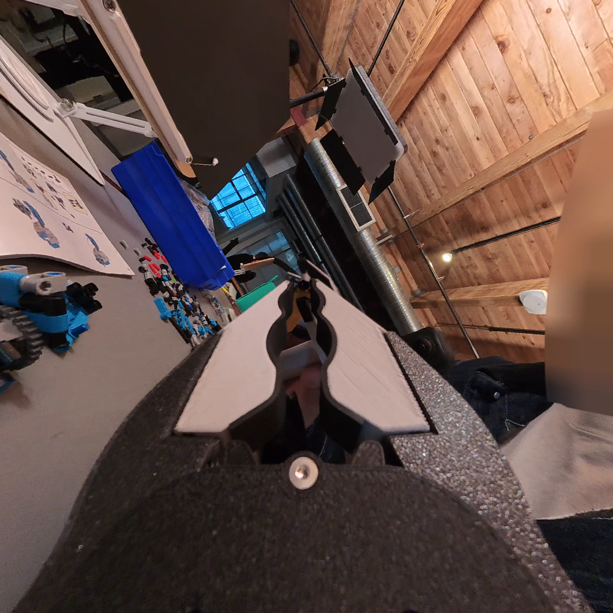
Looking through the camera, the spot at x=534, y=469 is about 0.250 m away.
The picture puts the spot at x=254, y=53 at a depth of 0.412 m.
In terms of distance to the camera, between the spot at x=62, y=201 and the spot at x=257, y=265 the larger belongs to the spot at x=257, y=265.
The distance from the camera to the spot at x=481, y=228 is 2.995 m.
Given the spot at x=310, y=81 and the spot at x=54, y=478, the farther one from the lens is the spot at x=310, y=81.
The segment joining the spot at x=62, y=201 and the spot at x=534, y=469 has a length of 0.530 m.
